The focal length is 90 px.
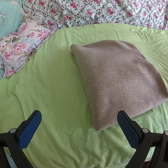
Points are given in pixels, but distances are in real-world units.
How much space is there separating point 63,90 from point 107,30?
0.442 metres

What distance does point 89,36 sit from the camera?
17.66 inches

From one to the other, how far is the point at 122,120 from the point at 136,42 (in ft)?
1.560

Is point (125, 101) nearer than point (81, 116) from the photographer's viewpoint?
Yes

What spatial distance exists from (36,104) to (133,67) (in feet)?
0.984

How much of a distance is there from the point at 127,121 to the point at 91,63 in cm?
17.3

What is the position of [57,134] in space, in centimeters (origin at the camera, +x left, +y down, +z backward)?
(6.3, 12.2, -19.1)

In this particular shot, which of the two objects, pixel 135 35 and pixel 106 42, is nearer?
pixel 106 42

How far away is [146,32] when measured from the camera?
1.469 ft

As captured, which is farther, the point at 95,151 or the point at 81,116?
the point at 81,116

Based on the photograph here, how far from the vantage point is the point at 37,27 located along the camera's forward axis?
1.458ft

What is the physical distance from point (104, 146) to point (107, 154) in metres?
0.023

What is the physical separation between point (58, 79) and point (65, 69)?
0.048m

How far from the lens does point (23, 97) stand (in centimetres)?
26.8

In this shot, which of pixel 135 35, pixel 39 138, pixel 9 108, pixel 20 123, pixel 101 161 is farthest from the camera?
pixel 135 35

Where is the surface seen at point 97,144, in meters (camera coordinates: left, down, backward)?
(-0.031, 0.132, -0.170)

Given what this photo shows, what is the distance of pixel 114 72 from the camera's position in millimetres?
209

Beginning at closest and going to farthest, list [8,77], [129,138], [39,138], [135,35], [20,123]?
[129,138]
[39,138]
[20,123]
[8,77]
[135,35]

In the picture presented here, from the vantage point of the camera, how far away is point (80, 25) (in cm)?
52.9

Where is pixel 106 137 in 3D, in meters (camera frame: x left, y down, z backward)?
(-0.053, 0.119, -0.175)

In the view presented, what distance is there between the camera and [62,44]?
439mm

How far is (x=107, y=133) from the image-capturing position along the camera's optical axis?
18.0 cm

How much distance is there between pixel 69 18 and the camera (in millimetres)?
493
